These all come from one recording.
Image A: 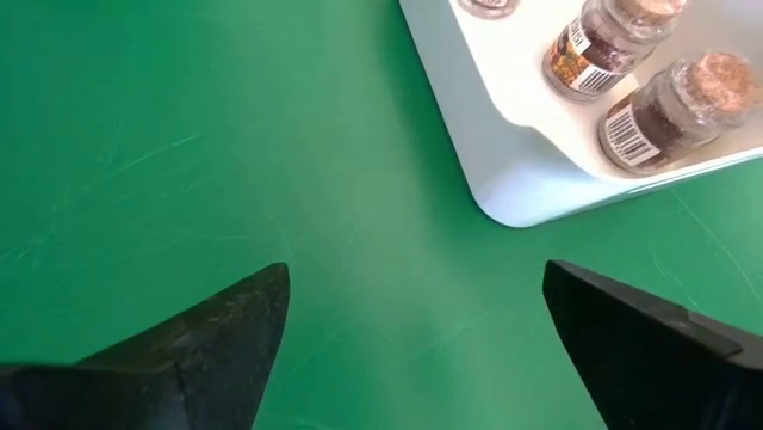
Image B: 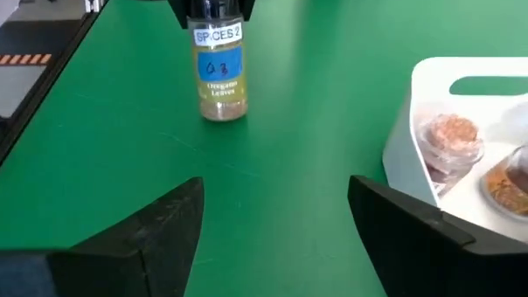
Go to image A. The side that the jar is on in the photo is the right.
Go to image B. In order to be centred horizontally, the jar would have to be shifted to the left.
